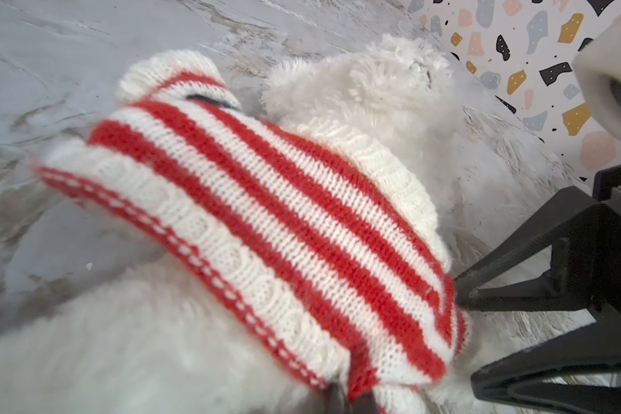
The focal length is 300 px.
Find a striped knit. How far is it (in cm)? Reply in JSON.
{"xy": [281, 219], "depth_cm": 8.8}
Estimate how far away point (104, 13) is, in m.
0.231
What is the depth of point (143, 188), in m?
0.077
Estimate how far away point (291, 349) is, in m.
0.081
